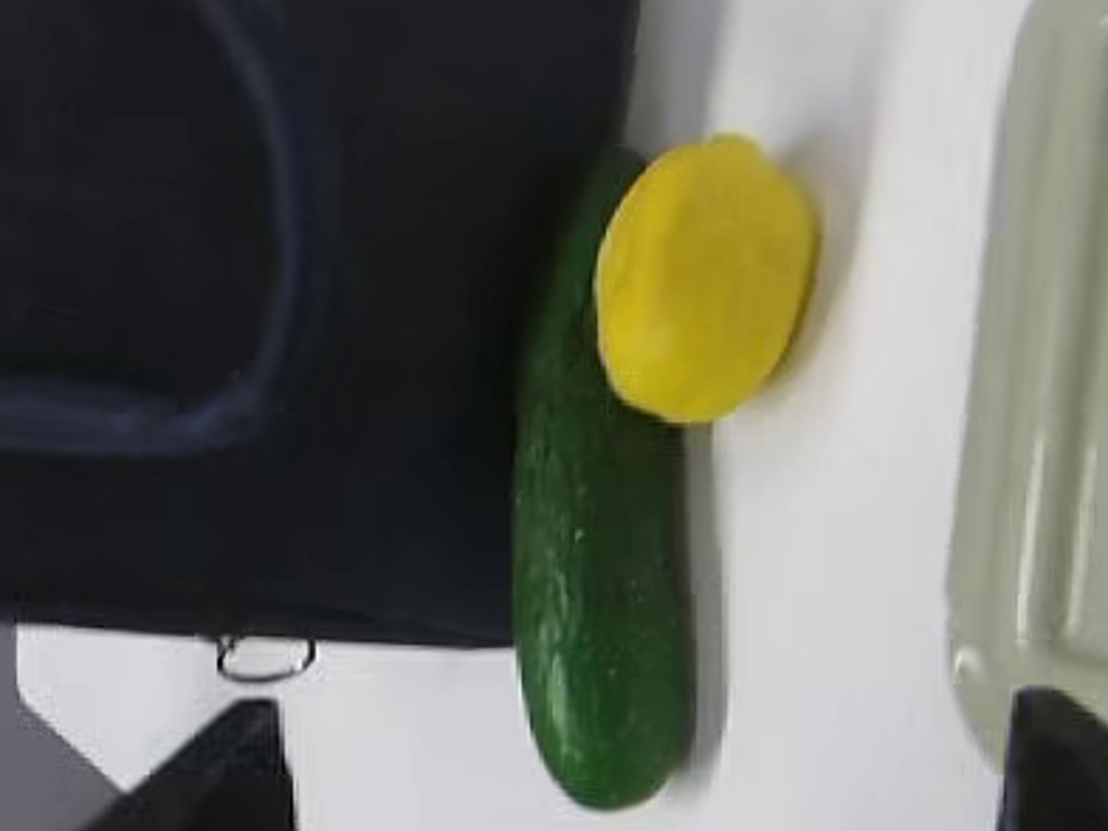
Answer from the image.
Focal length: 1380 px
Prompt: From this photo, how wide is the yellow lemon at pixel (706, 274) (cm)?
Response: 5.4

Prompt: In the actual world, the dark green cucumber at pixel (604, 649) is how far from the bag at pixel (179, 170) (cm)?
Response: 15.6

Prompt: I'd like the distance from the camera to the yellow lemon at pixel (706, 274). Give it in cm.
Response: 32.9

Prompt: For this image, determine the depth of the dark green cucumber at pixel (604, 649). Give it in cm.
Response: 36.3

